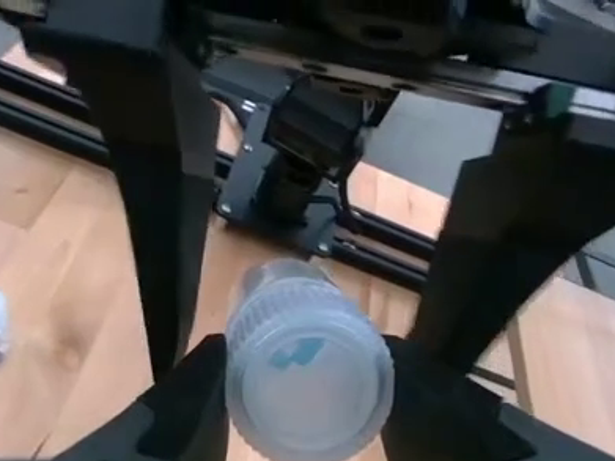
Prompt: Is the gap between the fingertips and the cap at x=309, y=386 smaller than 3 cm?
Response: Yes

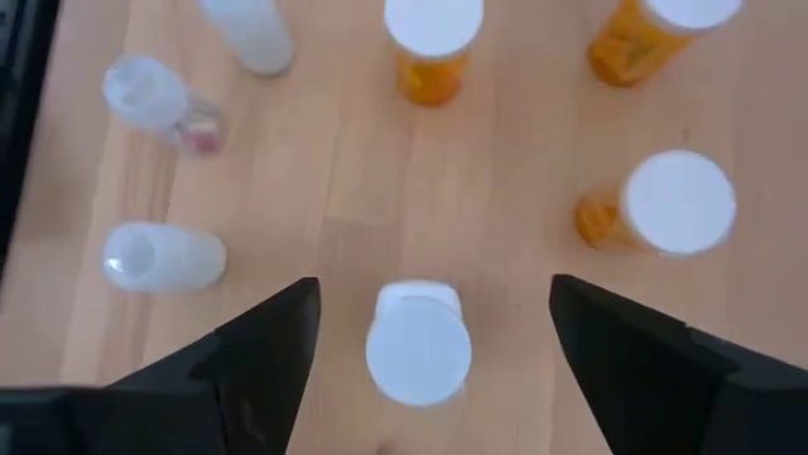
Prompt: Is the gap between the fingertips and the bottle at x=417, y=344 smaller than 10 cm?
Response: Yes

